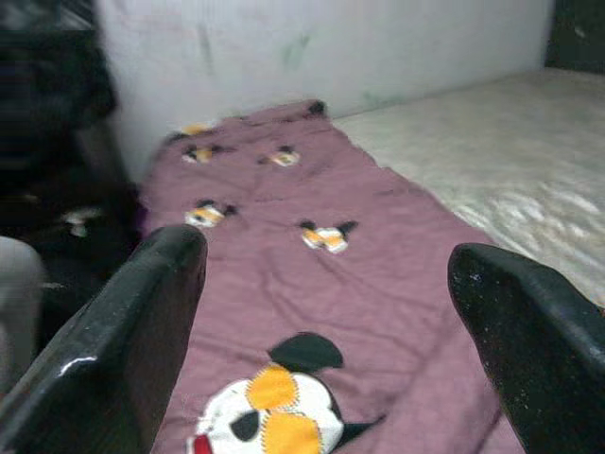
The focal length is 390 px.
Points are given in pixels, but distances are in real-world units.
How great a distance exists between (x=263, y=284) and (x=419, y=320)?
268 millimetres

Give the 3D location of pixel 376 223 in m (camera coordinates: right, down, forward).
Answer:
(0.146, -0.007, 0.791)

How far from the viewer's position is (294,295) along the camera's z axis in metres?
0.638

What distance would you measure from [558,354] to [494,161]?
42.07 inches

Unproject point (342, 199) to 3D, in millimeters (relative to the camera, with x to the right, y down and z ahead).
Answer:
(86, -65, 896)

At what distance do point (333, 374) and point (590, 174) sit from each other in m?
0.791

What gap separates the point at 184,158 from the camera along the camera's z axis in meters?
1.224

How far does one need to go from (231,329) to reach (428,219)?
436mm

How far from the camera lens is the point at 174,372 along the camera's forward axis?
0.082 metres

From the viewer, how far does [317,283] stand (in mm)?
658

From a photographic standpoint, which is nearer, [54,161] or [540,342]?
[540,342]

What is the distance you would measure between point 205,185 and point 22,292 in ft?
1.571

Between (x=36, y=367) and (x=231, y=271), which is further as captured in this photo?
(x=231, y=271)

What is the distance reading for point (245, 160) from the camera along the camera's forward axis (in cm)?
116.0

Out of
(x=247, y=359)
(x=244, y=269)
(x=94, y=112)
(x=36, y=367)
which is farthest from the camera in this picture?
(x=94, y=112)

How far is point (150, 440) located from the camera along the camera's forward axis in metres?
0.073

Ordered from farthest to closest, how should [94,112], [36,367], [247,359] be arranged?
[94,112] → [247,359] → [36,367]

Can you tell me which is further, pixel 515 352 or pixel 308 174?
pixel 308 174

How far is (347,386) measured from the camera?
1.561ft

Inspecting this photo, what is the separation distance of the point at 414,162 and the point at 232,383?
2.614 ft

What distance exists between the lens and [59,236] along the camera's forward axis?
1039mm

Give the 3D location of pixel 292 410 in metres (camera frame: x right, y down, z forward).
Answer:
(-0.015, 0.218, 0.458)

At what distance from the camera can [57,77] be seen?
2.920 ft
